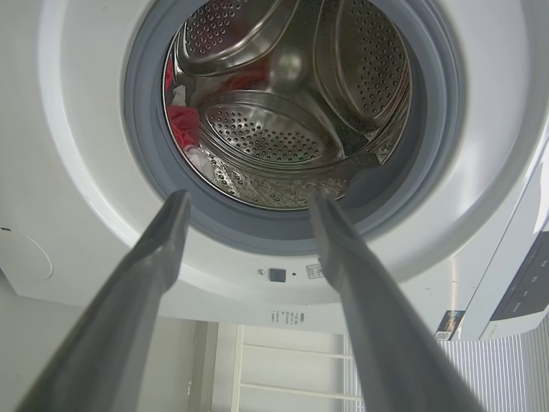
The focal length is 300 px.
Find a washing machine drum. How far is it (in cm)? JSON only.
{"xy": [299, 103], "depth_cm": 69.4}
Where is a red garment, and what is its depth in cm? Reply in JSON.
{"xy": [184, 116], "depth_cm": 59.2}
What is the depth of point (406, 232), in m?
0.353
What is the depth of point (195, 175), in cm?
44.0
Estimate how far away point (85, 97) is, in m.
0.330
